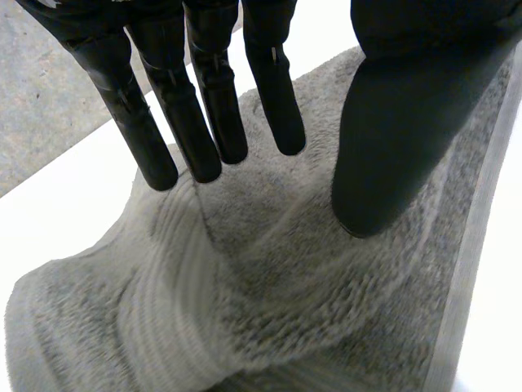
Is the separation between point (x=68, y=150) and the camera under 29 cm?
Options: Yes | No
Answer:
No
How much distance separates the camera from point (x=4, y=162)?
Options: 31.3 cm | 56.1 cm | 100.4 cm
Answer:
56.1 cm
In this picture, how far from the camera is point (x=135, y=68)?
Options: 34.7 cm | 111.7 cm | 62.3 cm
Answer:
62.3 cm
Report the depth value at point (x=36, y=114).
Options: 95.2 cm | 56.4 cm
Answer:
56.4 cm
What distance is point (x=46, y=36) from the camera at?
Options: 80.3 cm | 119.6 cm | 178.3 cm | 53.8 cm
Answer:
53.8 cm
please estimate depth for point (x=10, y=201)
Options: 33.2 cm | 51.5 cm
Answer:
51.5 cm
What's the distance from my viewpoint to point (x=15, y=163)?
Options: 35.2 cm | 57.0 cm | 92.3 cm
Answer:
57.0 cm
